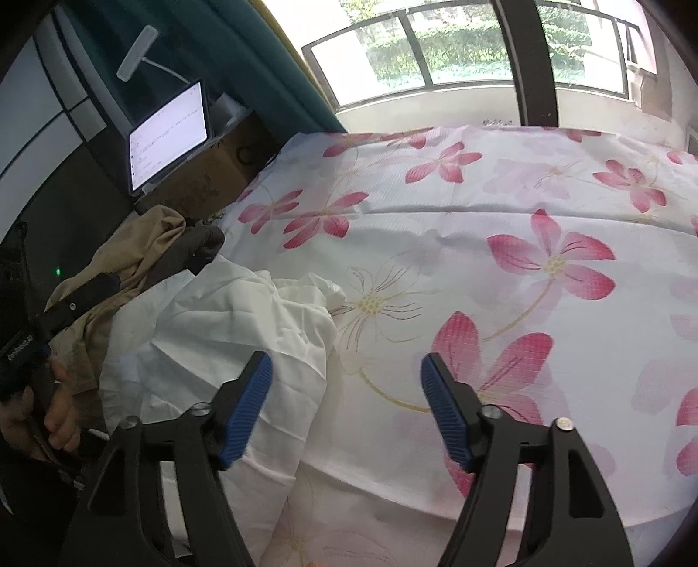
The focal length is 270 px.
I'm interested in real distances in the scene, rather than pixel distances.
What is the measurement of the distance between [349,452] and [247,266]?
242 millimetres

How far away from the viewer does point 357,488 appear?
11.8 cm

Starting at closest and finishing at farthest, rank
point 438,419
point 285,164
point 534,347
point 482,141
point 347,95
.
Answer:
point 438,419
point 534,347
point 482,141
point 285,164
point 347,95

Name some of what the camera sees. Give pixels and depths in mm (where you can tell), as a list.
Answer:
- large window [436, 44]
- sheet [524, 218]: 188 mm

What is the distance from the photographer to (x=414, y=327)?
17.5 cm

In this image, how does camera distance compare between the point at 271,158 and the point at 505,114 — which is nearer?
the point at 271,158

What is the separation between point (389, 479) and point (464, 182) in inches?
10.70

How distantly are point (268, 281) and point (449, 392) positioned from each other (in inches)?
5.43

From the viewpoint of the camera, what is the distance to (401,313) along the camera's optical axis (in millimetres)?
186

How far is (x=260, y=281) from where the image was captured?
174 millimetres

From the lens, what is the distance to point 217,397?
0.258ft

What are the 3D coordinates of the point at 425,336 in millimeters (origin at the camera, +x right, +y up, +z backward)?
(51, -31, -167)

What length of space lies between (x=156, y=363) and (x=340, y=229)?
0.215 m

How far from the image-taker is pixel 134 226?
291 millimetres

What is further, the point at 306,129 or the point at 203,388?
the point at 306,129

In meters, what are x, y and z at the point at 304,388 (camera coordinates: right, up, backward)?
(-0.023, -0.053, -0.136)

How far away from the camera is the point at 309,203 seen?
34.6cm

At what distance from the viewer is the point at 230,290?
167mm
